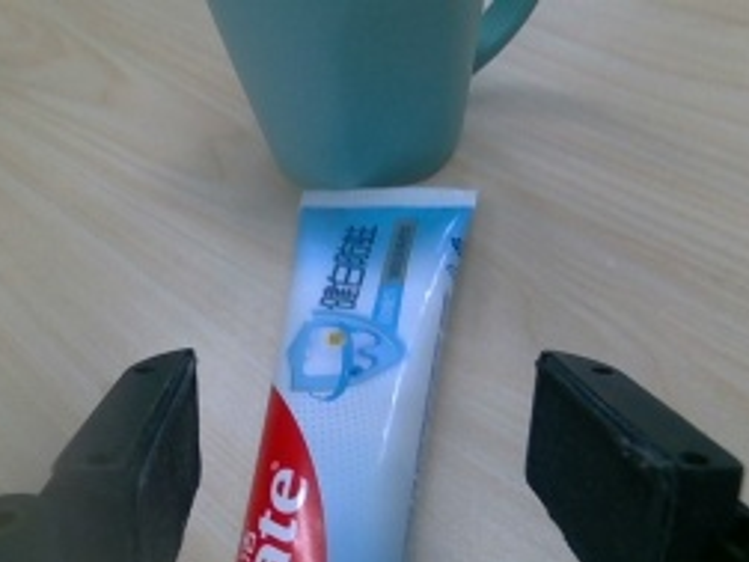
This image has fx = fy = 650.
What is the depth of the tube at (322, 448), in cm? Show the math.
Actual span ≈ 3.8 cm
Endpoints: (263, 438), (418, 466)
Span in pixels = √((418 − 263)² + (466 − 438)²) = 158 px
Distance from the camera = focal length × actual span / span in pixels = 650 × 3.8 / 158 = 15.6 cm
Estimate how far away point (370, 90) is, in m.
0.18
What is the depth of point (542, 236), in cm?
20.6
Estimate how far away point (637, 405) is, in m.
0.08
